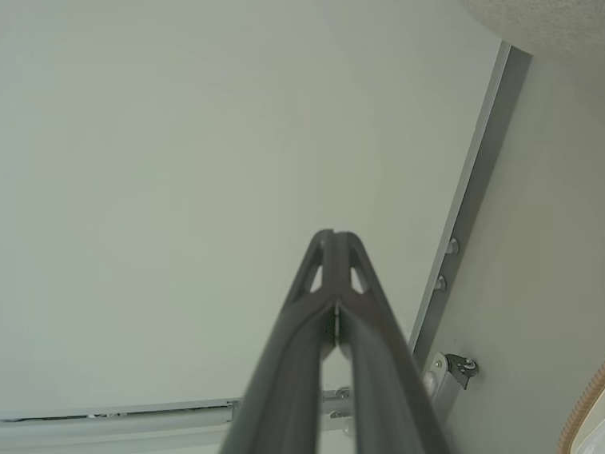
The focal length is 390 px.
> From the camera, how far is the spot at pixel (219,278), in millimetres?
748 millimetres
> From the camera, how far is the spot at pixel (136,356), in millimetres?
833 millimetres
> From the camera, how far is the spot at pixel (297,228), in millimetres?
703 millimetres
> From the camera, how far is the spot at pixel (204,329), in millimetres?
812 millimetres
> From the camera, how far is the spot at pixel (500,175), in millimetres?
689 millimetres
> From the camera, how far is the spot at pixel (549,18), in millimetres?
206 millimetres
